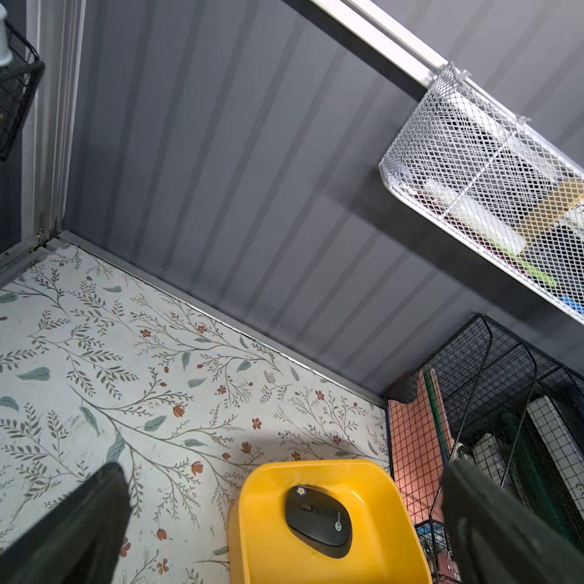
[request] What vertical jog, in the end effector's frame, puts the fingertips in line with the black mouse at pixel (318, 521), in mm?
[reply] down: 337
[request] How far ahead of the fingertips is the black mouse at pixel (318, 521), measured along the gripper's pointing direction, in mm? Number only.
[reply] 181
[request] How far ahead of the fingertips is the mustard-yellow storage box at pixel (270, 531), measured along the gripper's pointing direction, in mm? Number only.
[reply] 170
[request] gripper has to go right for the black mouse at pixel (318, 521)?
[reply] Yes.
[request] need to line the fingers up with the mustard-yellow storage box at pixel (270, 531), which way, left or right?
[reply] left
